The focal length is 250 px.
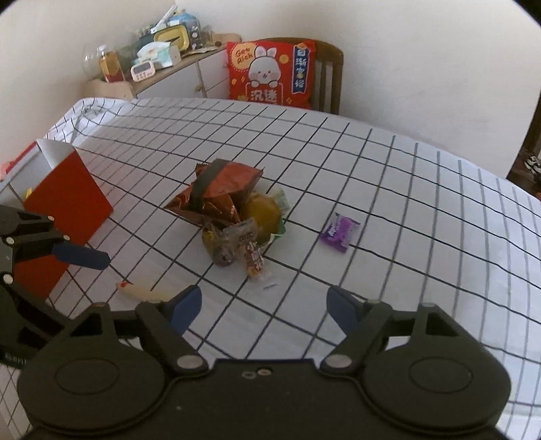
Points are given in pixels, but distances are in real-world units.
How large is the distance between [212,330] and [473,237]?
0.29 metres

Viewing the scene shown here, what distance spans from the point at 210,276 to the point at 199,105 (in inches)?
15.58

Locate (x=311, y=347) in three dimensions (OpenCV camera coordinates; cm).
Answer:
(3.4, 9.0, 17.6)

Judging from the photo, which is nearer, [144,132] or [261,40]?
[144,132]

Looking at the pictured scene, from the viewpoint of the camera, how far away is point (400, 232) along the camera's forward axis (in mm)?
229

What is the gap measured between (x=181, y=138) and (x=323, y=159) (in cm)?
23.8

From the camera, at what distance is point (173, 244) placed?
25.1 cm

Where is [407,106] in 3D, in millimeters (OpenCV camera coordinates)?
(551, -483, 782)

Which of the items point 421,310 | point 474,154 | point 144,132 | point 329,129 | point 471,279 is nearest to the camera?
point 421,310

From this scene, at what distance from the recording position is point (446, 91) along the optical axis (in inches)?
25.25

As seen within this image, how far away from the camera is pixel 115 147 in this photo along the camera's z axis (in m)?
0.41

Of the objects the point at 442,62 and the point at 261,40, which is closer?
the point at 442,62

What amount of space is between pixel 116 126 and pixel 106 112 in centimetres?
12.1

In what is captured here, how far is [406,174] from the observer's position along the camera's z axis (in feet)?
0.91

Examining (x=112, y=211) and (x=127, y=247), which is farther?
(x=112, y=211)

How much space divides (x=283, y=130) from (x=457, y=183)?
0.878 ft

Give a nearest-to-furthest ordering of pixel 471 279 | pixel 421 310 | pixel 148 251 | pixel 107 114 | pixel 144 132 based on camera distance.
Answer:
pixel 421 310, pixel 471 279, pixel 148 251, pixel 144 132, pixel 107 114

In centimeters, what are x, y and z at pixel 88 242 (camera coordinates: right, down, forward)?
(-23.3, 1.6, 26.9)

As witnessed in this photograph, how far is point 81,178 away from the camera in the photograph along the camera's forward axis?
23.6cm

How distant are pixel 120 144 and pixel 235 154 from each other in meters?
0.27

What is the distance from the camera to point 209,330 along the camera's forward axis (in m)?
0.19

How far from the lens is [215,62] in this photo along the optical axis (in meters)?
0.80

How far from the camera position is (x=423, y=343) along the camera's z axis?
2.27 inches
